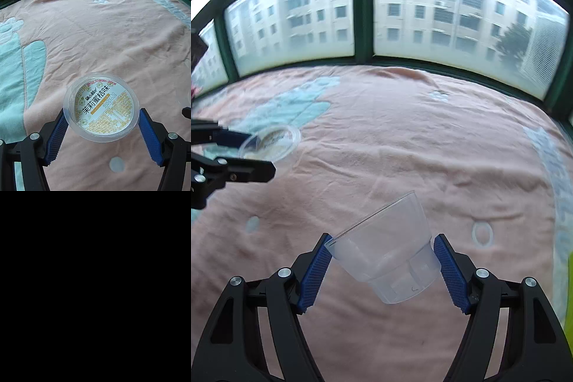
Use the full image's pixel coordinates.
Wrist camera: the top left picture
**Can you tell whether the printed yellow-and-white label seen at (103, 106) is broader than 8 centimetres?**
No

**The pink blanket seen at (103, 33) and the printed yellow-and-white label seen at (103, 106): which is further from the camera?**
The pink blanket

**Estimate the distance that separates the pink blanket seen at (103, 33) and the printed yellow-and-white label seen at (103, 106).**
16.4 centimetres

